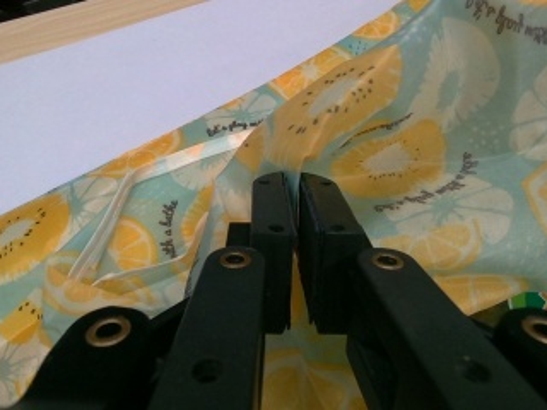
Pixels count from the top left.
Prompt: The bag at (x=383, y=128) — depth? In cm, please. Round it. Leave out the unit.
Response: 14

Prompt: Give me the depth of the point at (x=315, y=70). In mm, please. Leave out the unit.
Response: 209

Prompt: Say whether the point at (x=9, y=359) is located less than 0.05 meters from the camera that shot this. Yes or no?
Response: no

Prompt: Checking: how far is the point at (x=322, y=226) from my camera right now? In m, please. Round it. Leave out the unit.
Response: 0.08

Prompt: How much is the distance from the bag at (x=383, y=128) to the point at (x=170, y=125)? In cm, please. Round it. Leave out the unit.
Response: 12

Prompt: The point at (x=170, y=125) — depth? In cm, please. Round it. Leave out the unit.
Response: 20

